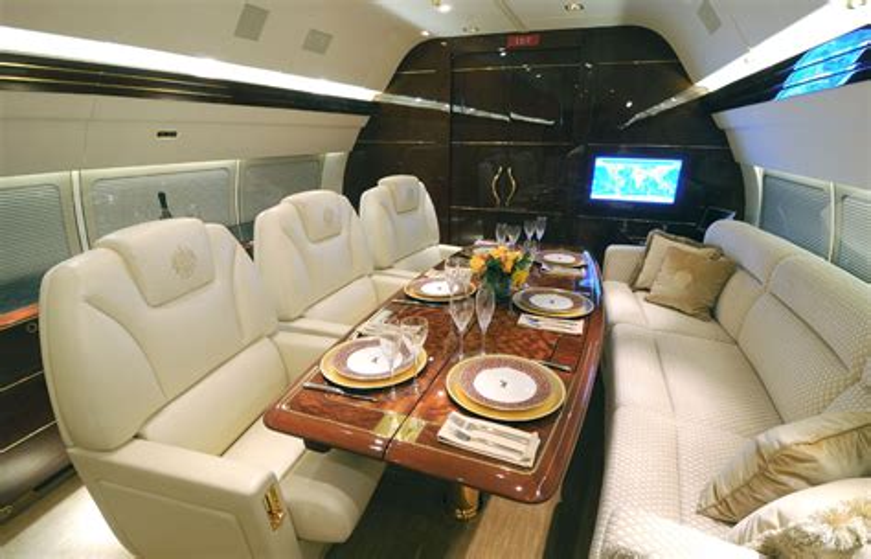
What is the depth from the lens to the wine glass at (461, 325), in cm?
145.8
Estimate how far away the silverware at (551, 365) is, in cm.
139.8
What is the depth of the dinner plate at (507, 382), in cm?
127.7
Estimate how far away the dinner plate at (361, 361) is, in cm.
139.8
